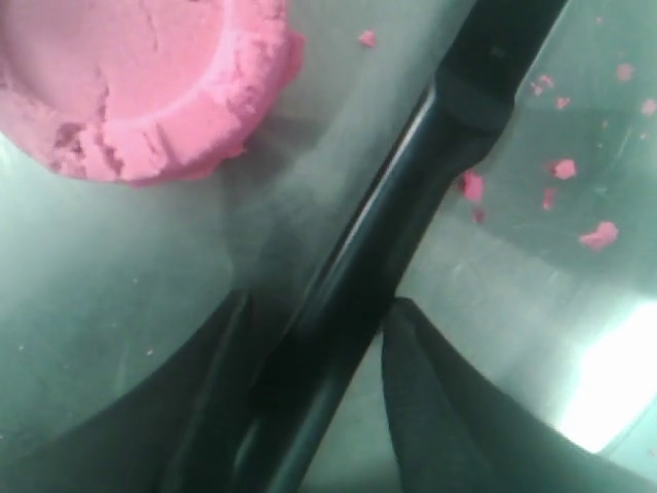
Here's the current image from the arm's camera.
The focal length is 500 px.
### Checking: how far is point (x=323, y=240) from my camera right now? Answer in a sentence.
The distance from the camera to point (x=323, y=240) comes out to 117 mm.

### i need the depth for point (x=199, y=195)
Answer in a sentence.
The depth of point (x=199, y=195) is 113 mm.

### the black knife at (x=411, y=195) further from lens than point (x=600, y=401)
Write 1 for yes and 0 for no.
0

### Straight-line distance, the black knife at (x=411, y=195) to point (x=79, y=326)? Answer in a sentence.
The segment joining the black knife at (x=411, y=195) and point (x=79, y=326) has a length of 78 mm.

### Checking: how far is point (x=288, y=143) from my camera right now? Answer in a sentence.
The distance between the lens and point (x=288, y=143) is 115 mm.

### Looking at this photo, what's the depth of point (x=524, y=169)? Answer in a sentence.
Measured from the camera, point (x=524, y=169) is 125 mm away.

